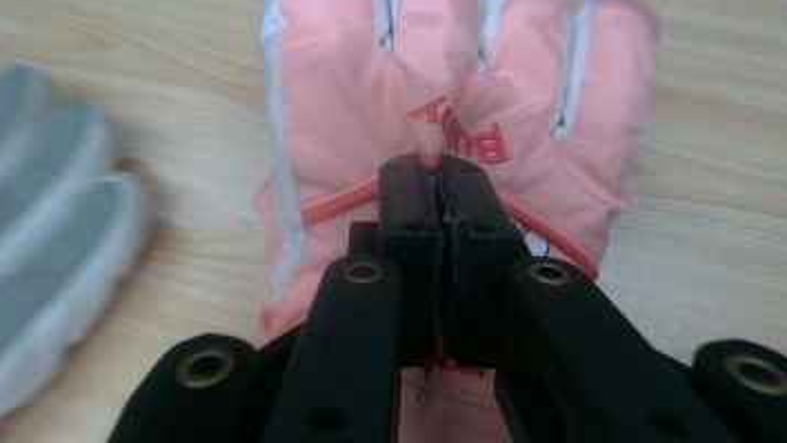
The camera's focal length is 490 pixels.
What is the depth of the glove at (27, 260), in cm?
16.3
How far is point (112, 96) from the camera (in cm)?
20.3
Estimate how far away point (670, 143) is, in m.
0.18
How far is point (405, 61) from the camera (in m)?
0.14
